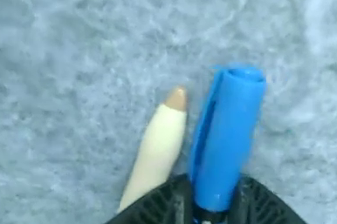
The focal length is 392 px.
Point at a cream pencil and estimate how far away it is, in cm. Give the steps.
Position in the image: (157, 146)
Endpoints: (140, 146), (176, 159)
Apparent span = sqrt((176 - 140)^2 + (159 - 146)^2) = 38 px
Real span ≈ 1.1 cm
Distance from the camera = focal length * real span / apparent span = 392 * 1.1 / 38 = 11.3 cm
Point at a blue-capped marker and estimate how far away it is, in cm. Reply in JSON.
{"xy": [226, 128], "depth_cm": 10.0}
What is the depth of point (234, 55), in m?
0.105
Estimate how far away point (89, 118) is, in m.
0.112
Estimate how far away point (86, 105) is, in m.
0.111
